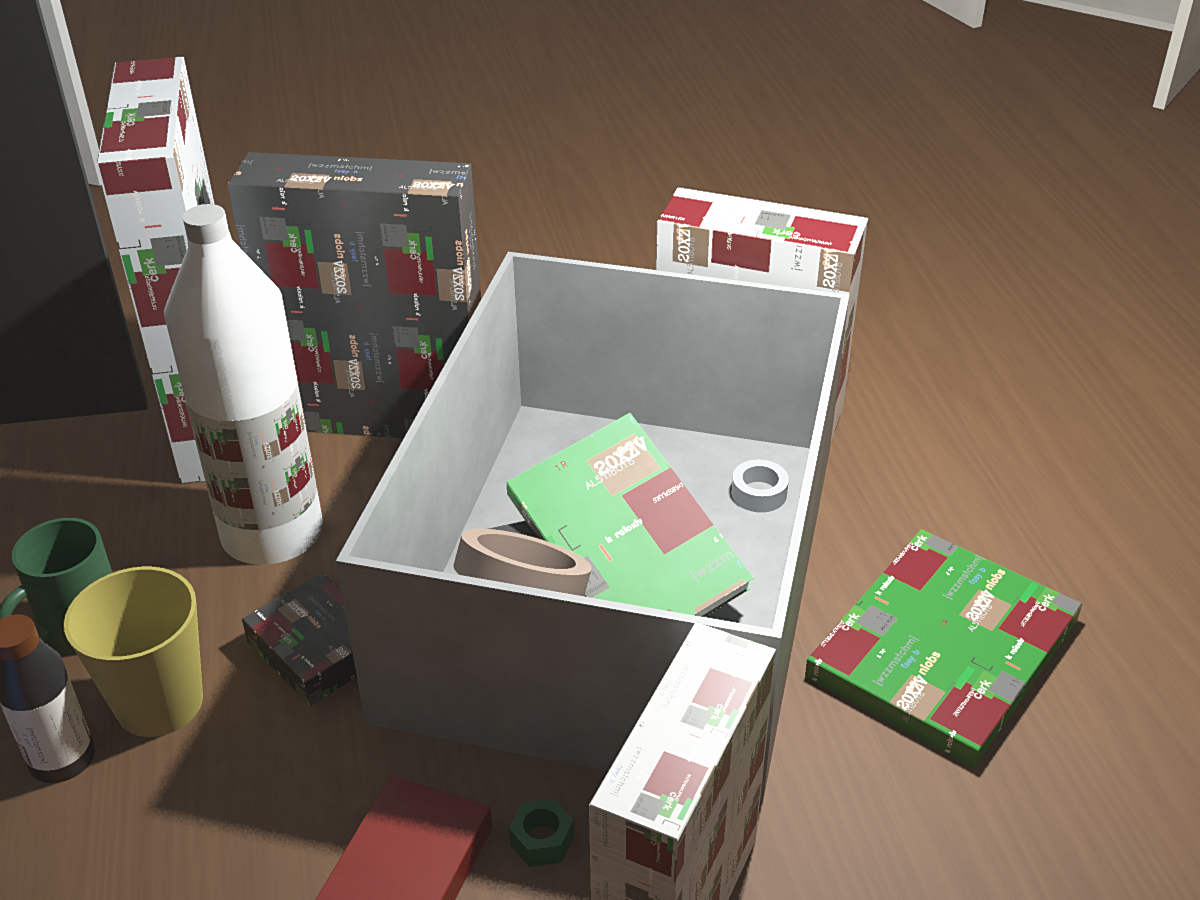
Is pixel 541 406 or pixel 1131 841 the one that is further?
pixel 541 406

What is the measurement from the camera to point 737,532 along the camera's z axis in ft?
3.947

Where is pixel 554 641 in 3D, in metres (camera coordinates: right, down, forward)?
(-0.030, 0.128, 0.940)

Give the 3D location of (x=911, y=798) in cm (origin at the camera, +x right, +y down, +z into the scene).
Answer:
(22.1, 24.7, 99.5)

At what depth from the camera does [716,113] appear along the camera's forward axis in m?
1.813

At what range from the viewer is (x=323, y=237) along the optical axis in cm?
117.6

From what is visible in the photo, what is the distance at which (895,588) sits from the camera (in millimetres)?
1125

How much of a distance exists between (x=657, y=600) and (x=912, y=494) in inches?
11.51

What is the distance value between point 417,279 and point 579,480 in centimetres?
22.8

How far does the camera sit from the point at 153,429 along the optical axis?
1323 millimetres

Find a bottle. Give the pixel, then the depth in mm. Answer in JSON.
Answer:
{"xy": [242, 396], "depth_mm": 1070}

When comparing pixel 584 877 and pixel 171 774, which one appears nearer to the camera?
pixel 584 877

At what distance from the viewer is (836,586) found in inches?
45.54

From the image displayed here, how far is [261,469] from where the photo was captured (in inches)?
44.02

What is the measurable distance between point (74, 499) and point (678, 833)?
2.406ft

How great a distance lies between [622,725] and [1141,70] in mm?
1364

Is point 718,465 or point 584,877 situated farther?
point 718,465

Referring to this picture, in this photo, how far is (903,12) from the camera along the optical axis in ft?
6.746
